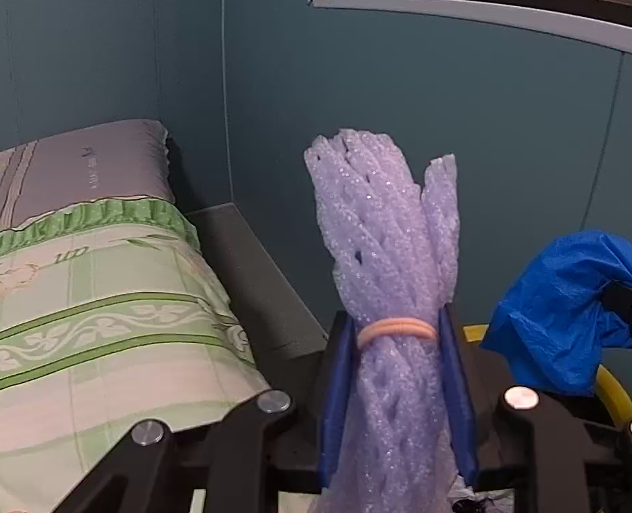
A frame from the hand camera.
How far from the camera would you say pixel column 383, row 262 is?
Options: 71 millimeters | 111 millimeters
111 millimeters
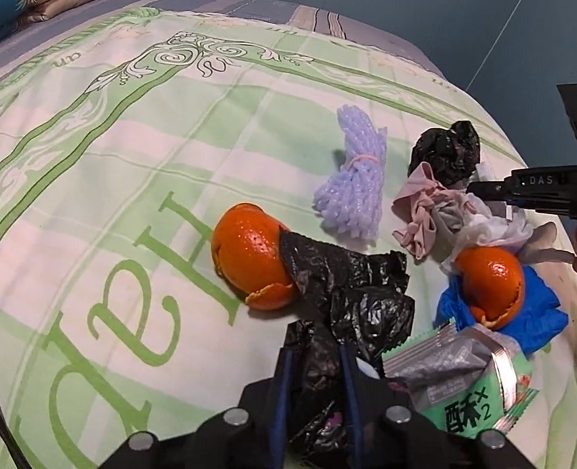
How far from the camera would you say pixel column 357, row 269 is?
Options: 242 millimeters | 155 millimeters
155 millimeters
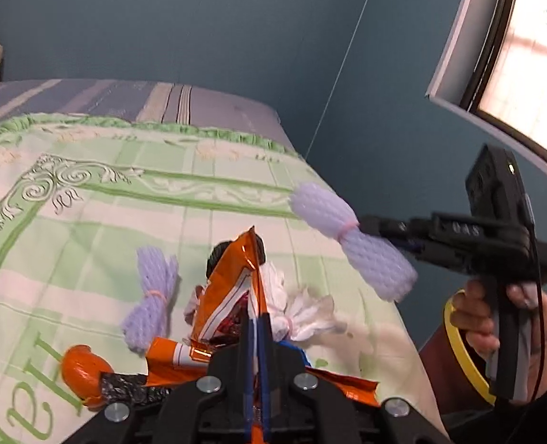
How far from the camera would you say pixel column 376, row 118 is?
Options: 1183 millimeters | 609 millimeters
1183 millimeters
